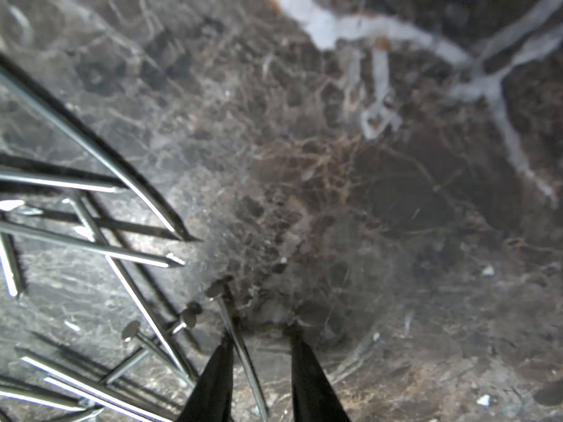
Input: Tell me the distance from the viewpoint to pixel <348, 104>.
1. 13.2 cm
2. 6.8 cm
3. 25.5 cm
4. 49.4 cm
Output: 2. 6.8 cm
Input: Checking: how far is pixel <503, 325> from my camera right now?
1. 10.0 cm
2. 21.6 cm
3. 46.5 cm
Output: 1. 10.0 cm
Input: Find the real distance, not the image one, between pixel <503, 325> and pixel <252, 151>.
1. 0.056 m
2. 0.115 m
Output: 2. 0.115 m
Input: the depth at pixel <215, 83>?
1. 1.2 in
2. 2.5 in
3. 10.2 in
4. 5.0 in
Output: 2. 2.5 in
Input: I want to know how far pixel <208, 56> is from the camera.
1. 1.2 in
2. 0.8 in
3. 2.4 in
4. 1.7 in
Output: 3. 2.4 in
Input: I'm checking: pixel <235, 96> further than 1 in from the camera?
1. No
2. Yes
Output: 2. Yes
